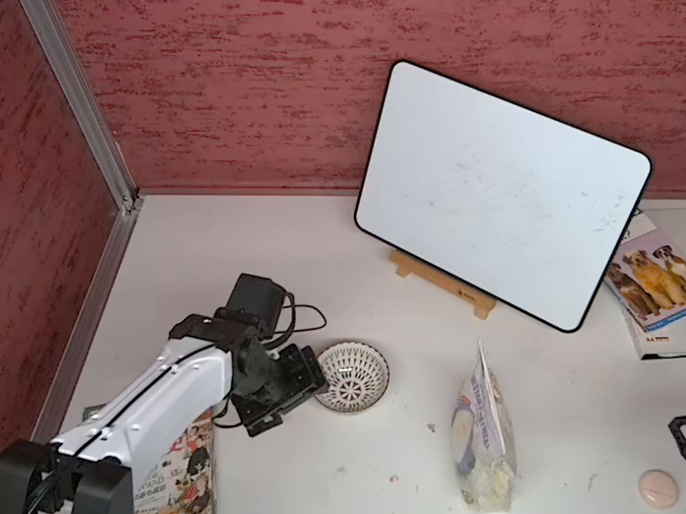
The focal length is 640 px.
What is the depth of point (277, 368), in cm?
76.8
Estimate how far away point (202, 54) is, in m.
1.040
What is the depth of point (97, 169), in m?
1.186
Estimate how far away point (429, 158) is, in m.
0.995
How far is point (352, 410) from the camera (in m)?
0.928
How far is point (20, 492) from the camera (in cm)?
43.7
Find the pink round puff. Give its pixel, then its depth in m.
(658, 488), 0.865 m
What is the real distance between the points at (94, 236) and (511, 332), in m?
0.764
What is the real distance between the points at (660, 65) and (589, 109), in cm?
13.2
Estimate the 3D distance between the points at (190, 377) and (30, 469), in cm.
15.0
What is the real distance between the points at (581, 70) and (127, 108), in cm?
77.9
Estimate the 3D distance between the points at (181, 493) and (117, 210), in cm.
63.1
